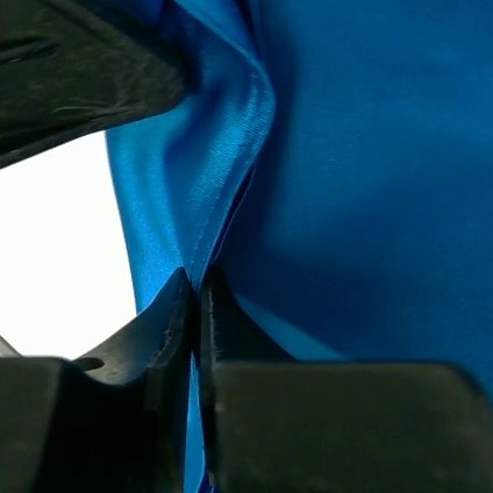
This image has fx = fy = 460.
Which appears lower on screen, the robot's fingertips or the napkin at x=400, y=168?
the robot's fingertips
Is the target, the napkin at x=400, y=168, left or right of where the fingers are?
right
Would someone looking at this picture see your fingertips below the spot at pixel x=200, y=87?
yes
